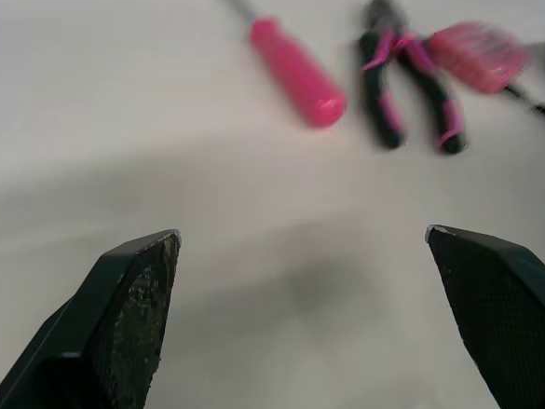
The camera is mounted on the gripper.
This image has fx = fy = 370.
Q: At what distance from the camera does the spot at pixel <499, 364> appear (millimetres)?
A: approximately 70 millimetres
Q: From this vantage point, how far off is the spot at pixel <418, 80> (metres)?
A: approximately 0.205 metres
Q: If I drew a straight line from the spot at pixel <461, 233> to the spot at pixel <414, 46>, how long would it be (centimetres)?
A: approximately 16.8 centimetres
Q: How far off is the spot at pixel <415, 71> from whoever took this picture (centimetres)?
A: approximately 20.8 centimetres
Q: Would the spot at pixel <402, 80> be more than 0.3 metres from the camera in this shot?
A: no
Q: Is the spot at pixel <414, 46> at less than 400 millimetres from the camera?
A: yes
